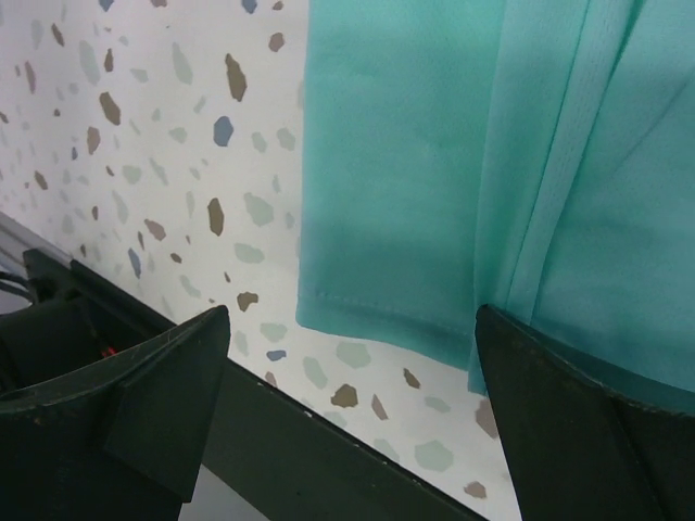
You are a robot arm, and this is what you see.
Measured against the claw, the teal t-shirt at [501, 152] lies right.
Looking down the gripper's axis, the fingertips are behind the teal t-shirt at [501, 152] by 26mm.
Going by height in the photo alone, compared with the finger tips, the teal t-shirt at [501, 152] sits higher.
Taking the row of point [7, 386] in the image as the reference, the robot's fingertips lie above it.
